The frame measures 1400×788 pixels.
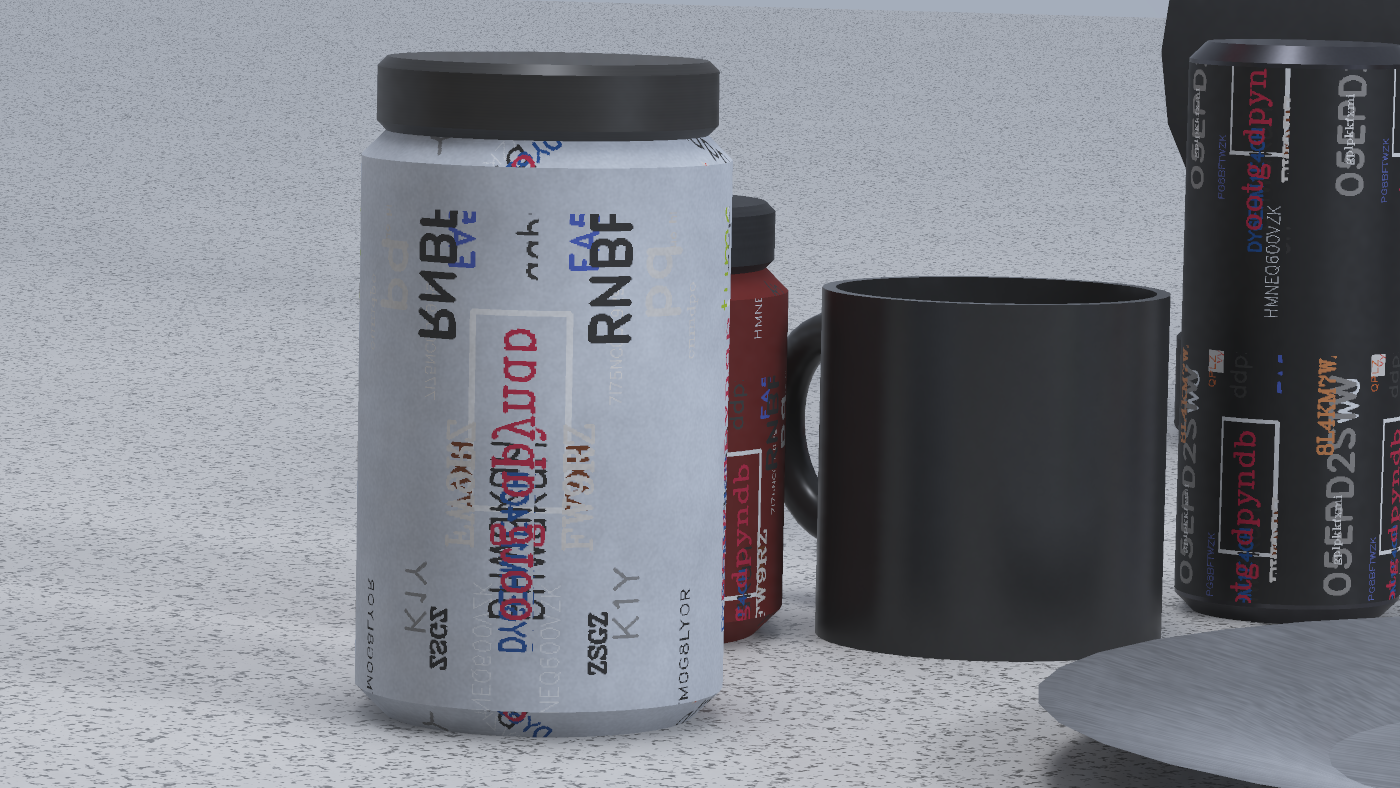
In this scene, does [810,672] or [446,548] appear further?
[810,672]

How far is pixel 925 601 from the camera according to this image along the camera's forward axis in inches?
46.74

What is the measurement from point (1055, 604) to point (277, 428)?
487 millimetres

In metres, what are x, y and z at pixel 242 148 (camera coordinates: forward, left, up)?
(3.083, 0.262, 0.140)

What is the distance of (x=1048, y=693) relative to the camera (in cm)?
104.4

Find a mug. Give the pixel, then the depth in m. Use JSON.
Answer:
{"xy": [983, 464], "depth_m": 1.181}

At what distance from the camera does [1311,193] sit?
1.238m

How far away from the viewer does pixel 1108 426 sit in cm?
118.8

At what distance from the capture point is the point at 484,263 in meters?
1.059

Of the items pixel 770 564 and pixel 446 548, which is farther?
pixel 770 564

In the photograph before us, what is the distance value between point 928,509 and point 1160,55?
3625 mm

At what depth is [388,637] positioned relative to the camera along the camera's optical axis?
42.51 inches

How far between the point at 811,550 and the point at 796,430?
103mm

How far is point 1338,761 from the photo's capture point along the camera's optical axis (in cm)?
103.9

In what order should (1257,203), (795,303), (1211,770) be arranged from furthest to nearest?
(795,303)
(1257,203)
(1211,770)

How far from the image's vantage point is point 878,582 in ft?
3.916

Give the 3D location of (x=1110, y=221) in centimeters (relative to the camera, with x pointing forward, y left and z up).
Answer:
(261.0, -19.9, 8.4)

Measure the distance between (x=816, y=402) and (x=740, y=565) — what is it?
1.762ft
